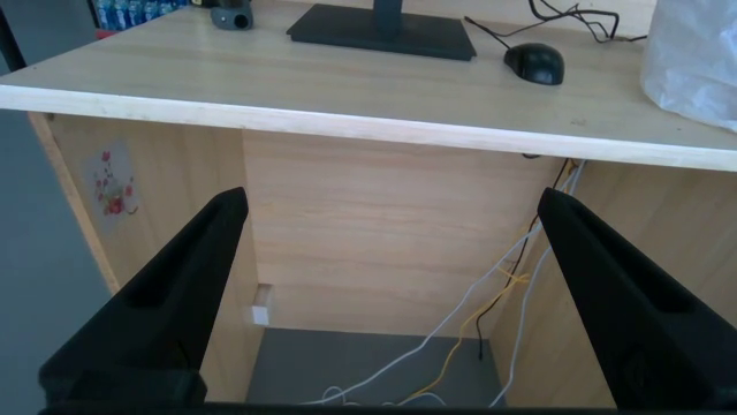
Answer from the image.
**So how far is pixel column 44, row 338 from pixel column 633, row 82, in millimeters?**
1466 mm

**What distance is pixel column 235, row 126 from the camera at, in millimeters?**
288 mm

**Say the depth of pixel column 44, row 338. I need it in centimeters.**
105.9 cm

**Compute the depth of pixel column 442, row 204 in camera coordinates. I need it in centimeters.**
85.4 cm

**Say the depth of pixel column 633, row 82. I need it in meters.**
0.409 m

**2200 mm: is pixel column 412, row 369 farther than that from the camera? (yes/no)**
no

